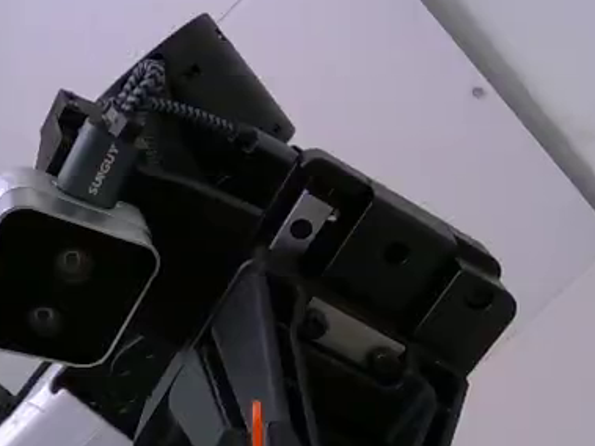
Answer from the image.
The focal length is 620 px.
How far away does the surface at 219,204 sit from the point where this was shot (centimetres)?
It's 17.4 centimetres away.
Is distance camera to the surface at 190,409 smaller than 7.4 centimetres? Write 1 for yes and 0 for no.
0
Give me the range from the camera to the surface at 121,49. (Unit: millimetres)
About 771 millimetres.
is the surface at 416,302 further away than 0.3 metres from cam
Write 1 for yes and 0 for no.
0
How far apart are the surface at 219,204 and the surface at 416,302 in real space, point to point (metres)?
About 0.061 metres.
